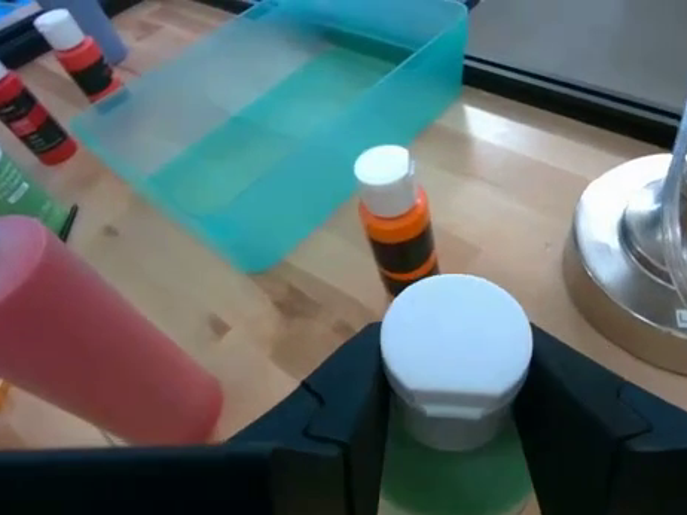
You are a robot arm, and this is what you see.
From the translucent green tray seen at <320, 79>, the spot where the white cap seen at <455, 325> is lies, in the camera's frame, 9.2 cm to the right, 17.8 cm down and 35.2 cm back.
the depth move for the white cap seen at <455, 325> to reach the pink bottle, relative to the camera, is farther
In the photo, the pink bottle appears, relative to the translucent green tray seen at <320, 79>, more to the left.
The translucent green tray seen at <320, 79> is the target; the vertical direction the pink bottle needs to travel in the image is up.
